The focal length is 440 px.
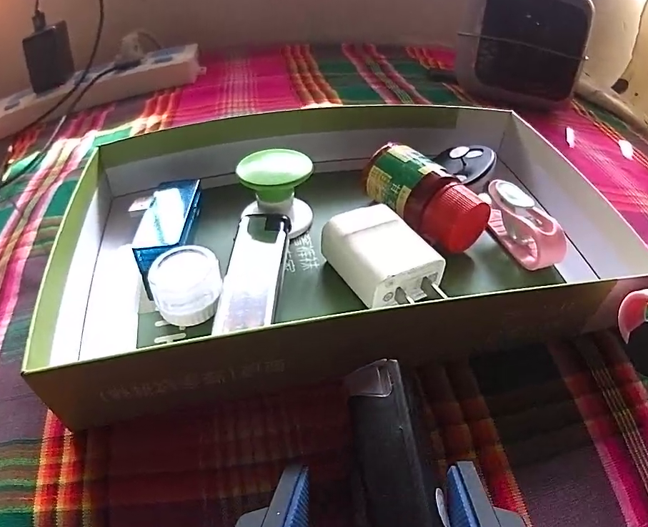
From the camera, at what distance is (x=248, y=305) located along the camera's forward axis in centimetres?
15.6

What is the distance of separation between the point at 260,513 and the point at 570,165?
21.5 cm

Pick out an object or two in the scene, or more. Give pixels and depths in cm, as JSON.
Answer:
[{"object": "green box", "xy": [306, 369], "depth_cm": 13.3}, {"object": "black remote", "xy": [403, 490], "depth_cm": 9.8}]

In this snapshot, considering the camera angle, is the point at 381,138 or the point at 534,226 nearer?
the point at 534,226

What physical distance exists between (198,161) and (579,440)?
0.223m

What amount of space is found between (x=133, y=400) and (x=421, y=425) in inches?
3.48

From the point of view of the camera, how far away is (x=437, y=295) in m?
0.163

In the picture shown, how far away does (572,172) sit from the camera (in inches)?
7.98

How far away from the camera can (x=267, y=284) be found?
16.4 centimetres

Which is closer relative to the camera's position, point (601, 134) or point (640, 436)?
point (640, 436)

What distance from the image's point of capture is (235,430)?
0.433 ft

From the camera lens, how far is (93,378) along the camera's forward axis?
113 millimetres

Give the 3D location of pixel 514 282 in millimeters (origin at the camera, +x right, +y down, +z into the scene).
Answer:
(85, 6, 184)

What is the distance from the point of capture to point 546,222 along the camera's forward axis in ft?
0.616

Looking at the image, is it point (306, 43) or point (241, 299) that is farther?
point (306, 43)

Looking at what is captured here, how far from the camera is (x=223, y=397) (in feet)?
0.437

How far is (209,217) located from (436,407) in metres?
0.140

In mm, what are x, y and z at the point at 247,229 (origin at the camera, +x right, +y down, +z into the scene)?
(-32, -15, 185)
